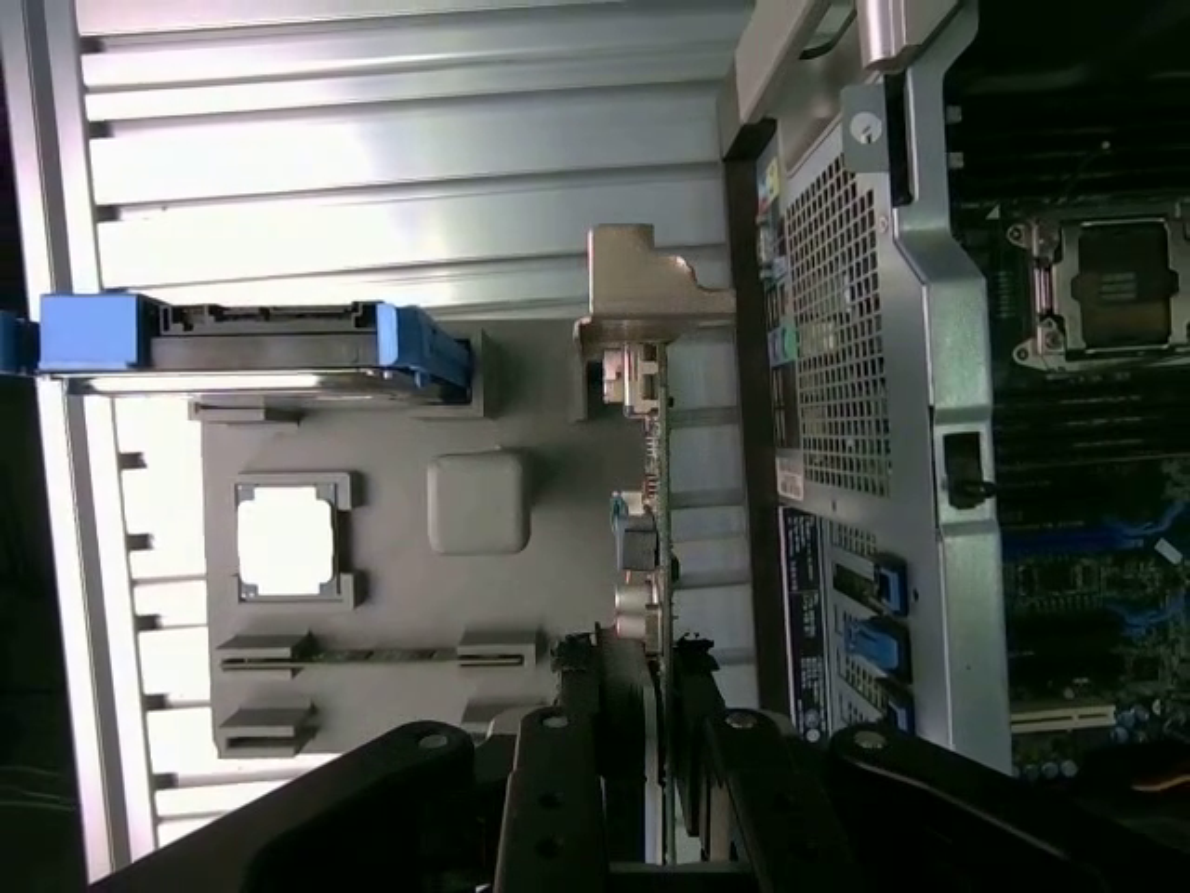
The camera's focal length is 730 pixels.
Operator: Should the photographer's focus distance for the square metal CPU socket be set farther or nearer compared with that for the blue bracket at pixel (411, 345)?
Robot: Farther
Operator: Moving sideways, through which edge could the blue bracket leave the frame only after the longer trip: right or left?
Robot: Right
